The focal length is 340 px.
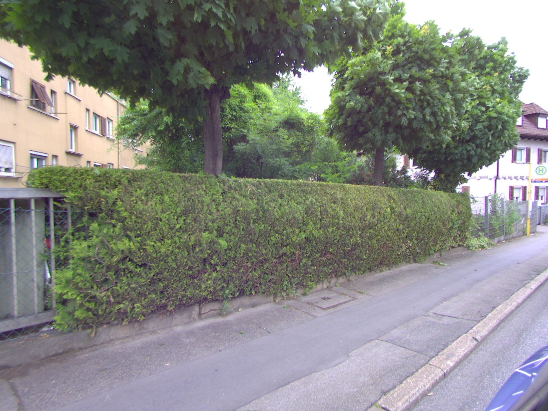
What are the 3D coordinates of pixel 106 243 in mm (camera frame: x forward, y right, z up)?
(2931, -1485, -318)

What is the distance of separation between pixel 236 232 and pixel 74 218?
5.53ft

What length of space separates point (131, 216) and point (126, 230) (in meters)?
0.13

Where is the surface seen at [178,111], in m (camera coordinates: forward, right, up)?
(4.01, -1.15, 1.09)

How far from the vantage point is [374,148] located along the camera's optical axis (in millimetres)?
7806

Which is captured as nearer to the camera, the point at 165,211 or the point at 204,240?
the point at 165,211

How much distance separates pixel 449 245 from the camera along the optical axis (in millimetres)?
9253

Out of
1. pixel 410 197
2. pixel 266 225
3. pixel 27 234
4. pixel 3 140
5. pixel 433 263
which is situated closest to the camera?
pixel 27 234

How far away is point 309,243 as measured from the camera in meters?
4.93

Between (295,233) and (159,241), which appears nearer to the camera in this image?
(159,241)

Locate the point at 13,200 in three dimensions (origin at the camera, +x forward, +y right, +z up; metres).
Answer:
(2.65, -2.12, 0.04)

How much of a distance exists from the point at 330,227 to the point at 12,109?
13.8 m

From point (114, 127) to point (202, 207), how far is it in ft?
32.2

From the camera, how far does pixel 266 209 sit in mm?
4250

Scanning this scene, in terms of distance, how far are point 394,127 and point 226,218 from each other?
14.0 feet

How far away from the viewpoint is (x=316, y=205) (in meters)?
4.99

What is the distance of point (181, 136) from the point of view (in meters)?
12.1

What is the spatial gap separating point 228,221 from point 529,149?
102 feet

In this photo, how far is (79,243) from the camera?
2811 millimetres

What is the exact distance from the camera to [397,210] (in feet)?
21.9

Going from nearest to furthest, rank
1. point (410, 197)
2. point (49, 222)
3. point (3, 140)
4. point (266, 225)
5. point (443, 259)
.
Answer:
point (49, 222) < point (266, 225) < point (410, 197) < point (443, 259) < point (3, 140)

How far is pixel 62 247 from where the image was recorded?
9.28 feet

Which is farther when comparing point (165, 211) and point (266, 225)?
point (266, 225)
